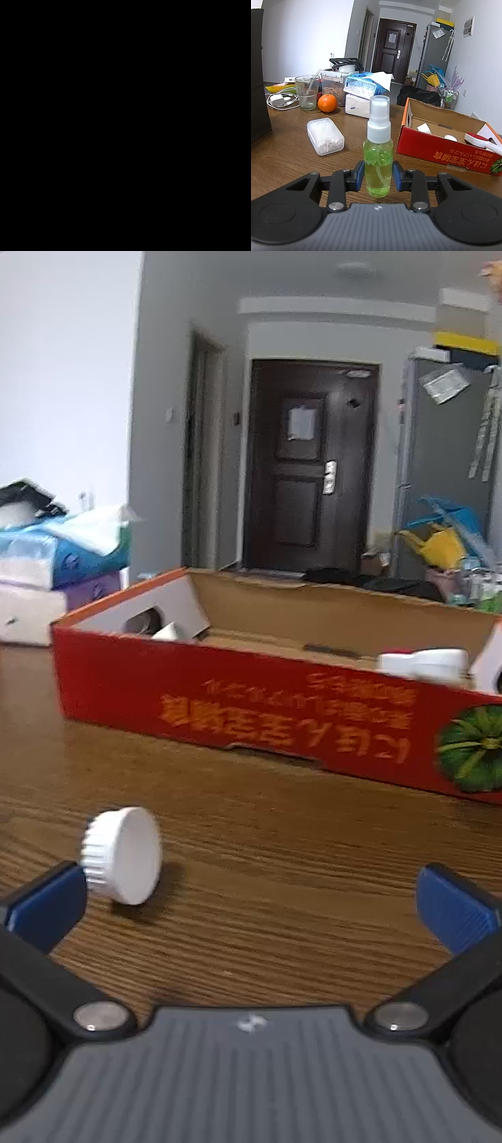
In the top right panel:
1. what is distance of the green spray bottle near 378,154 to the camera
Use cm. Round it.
Close to 13 centimetres.
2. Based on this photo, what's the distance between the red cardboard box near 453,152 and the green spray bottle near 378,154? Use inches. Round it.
Around 9 inches, point to point.
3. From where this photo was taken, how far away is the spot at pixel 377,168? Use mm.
Roughly 136 millimetres.
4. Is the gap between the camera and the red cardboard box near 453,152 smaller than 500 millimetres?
yes
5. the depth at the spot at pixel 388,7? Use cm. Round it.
Estimated at 345 centimetres.
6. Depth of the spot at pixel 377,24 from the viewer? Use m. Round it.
Roughly 3.78 metres.
